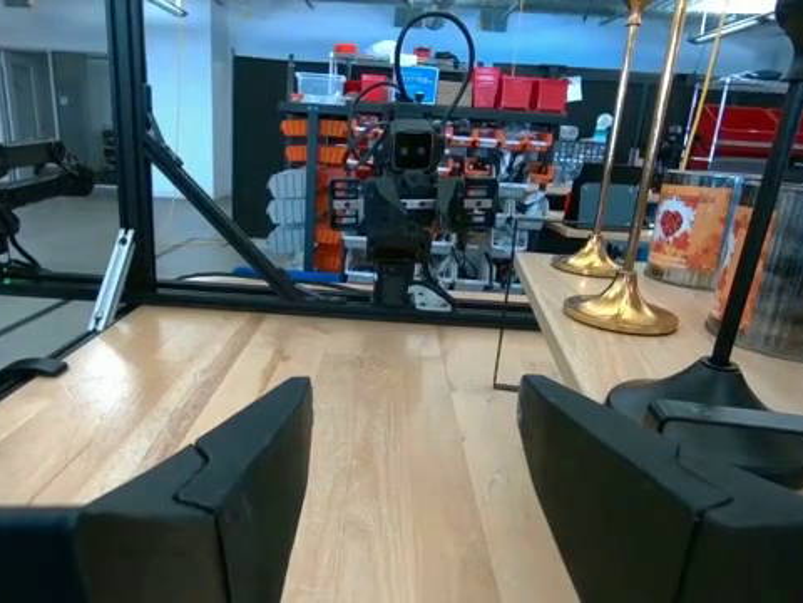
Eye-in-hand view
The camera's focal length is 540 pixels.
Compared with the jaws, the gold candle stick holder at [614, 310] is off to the right.
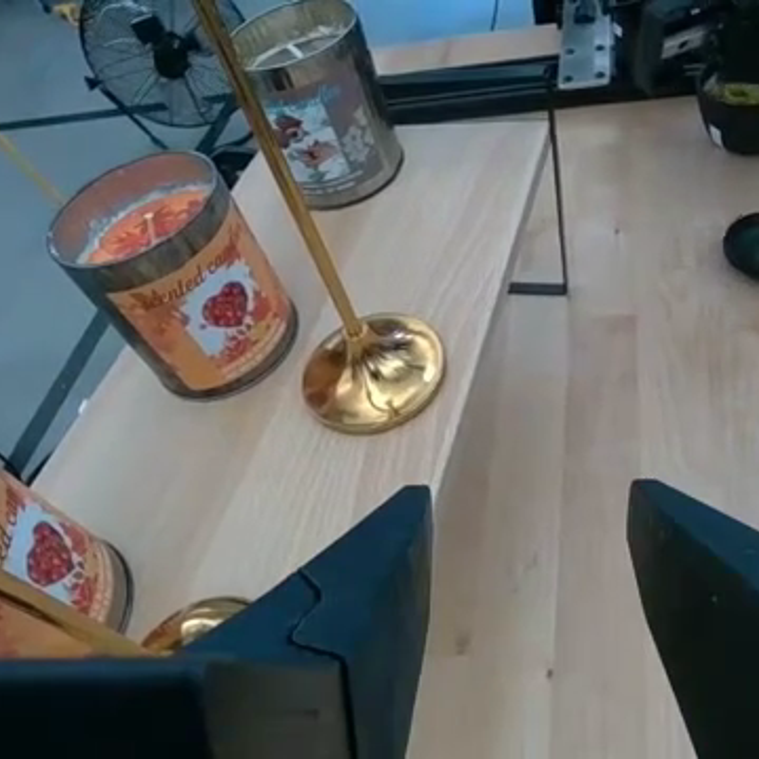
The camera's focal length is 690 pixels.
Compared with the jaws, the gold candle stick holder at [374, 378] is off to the left.
